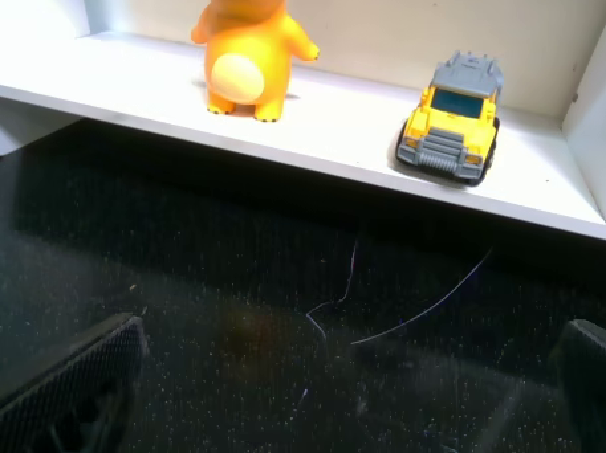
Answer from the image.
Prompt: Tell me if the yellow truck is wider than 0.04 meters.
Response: Yep

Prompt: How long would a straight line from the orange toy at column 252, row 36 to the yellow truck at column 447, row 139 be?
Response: 0.156 meters

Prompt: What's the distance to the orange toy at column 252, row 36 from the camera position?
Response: 0.306 meters

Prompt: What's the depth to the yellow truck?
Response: 0.272 meters

